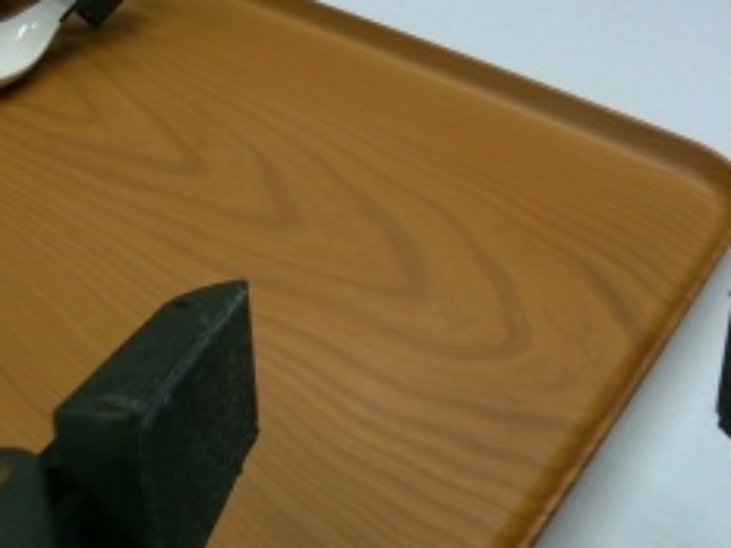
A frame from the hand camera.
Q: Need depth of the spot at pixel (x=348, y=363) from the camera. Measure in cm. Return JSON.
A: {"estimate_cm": 20.0}
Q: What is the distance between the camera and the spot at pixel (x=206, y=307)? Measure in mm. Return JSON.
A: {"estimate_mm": 92}
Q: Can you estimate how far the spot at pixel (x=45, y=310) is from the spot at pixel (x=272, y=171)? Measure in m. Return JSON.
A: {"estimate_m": 0.097}
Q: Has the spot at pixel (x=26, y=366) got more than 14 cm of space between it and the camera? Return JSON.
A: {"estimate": true}
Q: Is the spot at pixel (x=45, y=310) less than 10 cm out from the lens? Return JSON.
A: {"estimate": false}
